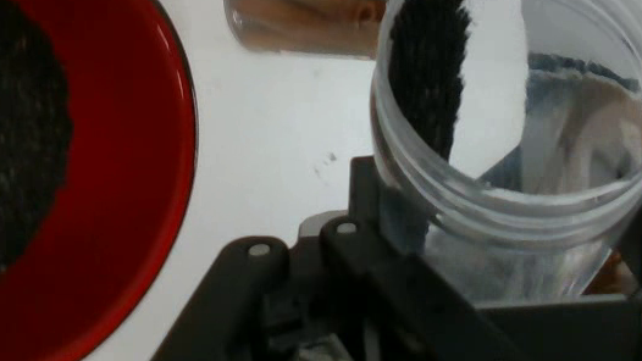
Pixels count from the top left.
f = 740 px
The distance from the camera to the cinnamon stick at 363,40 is 0.37 meters.
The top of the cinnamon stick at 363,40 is 0.09 meters above the table.
